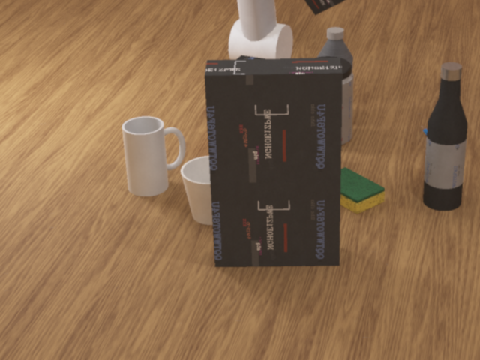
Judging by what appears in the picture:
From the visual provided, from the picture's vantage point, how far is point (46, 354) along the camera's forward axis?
131.4cm

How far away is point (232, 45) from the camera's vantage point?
191.5cm

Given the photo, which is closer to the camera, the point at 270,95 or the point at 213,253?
the point at 270,95

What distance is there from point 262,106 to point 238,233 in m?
0.202

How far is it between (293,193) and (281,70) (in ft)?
0.593

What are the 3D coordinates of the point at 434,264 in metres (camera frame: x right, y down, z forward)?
(0.279, 0.121, 1.464)

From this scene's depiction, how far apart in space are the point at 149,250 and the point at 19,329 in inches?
9.64

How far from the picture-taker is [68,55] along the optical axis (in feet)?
7.276

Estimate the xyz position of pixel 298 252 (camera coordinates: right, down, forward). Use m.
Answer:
(0.083, 0.103, 1.459)

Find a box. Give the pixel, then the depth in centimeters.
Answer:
(275, 160), 138.9 centimeters

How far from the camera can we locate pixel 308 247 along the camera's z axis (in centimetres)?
145.4

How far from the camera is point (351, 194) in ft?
5.231

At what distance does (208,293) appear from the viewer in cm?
142.0

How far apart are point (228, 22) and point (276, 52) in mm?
504

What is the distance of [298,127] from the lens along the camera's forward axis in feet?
4.472

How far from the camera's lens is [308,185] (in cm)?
140.6

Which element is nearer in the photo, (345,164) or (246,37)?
(345,164)

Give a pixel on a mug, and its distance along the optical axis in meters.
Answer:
[148, 155], 1.629 meters

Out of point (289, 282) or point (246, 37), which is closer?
point (289, 282)
